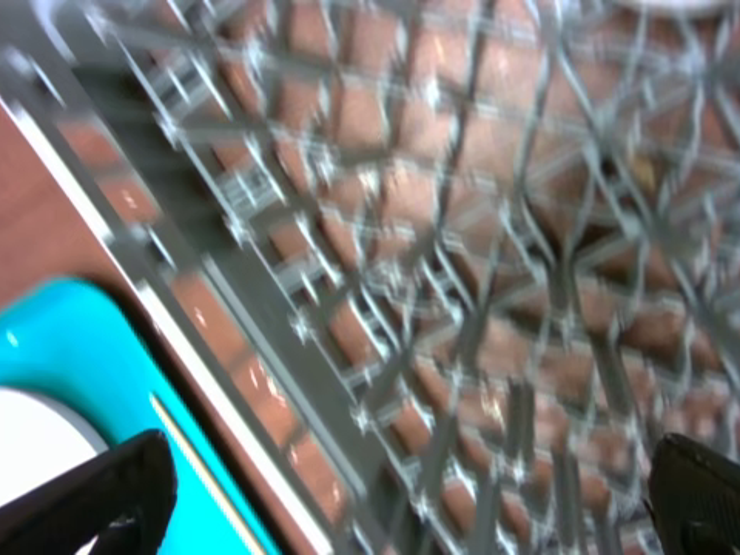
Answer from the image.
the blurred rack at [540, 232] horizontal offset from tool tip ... right 0.068m
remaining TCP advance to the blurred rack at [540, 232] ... 0.183m
